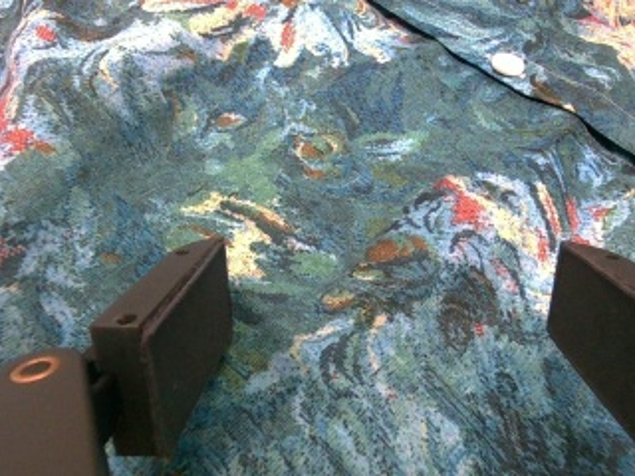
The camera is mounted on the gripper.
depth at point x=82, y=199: 11.3 cm
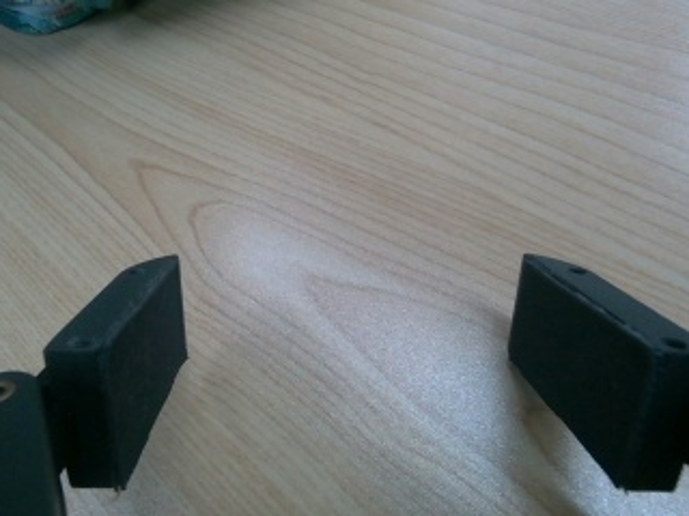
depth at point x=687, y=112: 14.2 cm
